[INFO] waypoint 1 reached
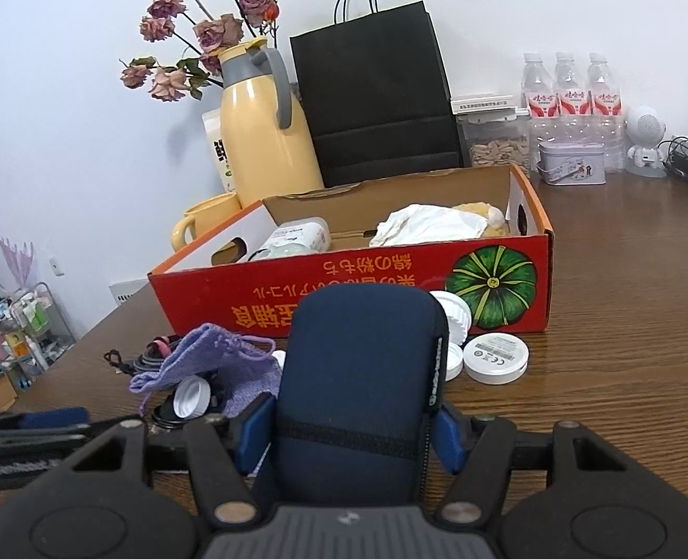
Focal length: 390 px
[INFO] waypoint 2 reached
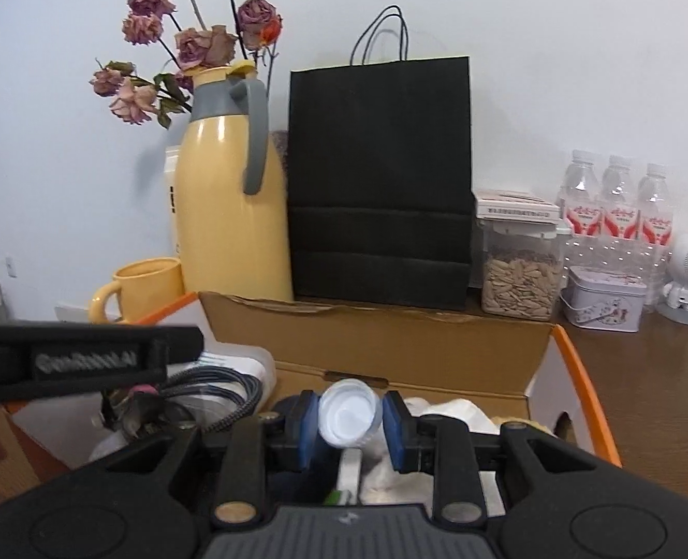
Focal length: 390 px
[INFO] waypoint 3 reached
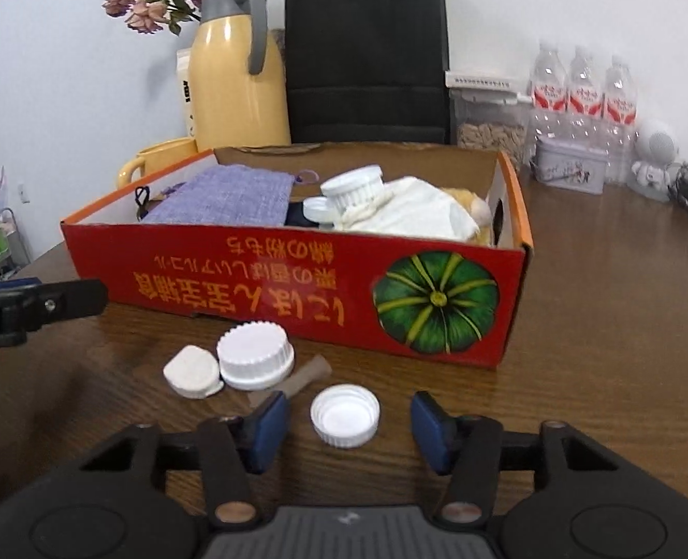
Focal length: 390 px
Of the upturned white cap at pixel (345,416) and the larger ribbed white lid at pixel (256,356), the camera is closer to the upturned white cap.
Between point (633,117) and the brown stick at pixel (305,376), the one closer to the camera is the brown stick at pixel (305,376).
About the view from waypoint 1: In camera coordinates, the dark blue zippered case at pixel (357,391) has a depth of 0.12 metres.
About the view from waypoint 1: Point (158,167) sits 0.94 metres from the camera.
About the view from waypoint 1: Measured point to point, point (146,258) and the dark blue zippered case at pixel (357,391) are 1.18 metres apart.
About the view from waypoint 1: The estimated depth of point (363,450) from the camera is 0.11 metres.
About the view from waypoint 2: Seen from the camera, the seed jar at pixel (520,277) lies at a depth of 0.44 metres.
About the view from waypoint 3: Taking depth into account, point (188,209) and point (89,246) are 0.09 metres apart.
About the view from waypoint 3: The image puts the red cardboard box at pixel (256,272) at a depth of 0.20 metres.
